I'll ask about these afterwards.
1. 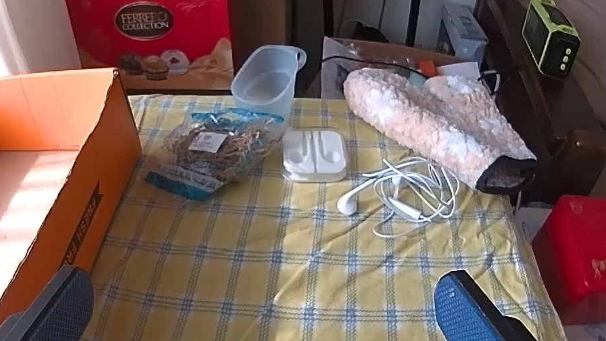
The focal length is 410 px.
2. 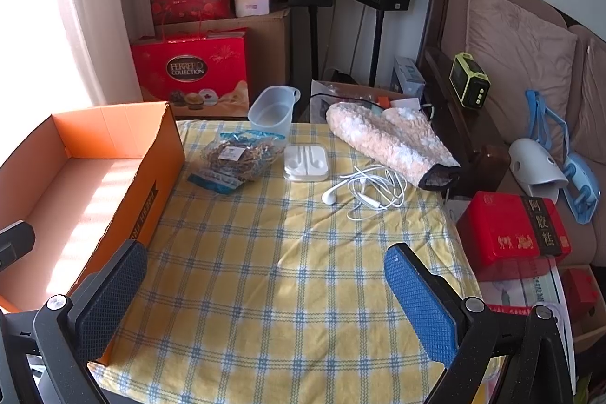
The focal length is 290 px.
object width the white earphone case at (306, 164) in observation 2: 0.06 m.
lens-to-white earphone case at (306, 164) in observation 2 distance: 0.37 m.
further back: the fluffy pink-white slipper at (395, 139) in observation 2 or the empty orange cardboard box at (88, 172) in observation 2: The empty orange cardboard box.
